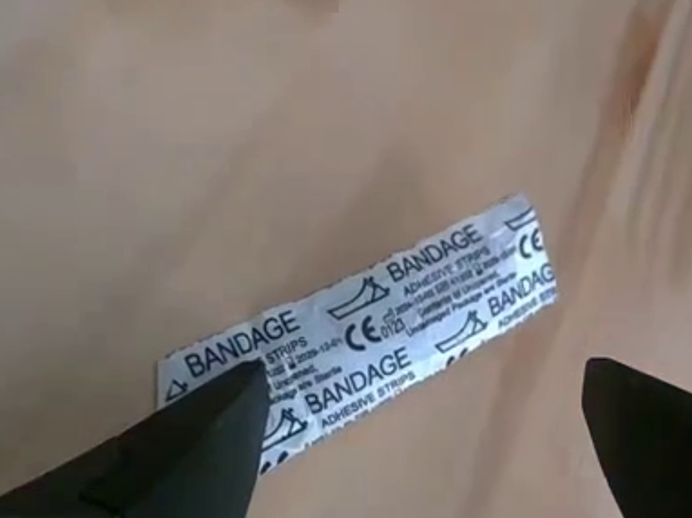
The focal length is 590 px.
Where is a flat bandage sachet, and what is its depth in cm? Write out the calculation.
Position in the image: (366, 323)
Edge pixels: (335, 283), (388, 398)
Apparent size = sqrt((388 - 335)^2 + (398 - 283)^2) = 127 px
Actual size: about 2.5 cm
Depth = focal length * actual size / apparent size = 590 * 2.5 / 127 = 11.6 cm
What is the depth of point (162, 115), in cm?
10.4
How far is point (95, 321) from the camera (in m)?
0.091
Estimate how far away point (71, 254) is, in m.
0.092
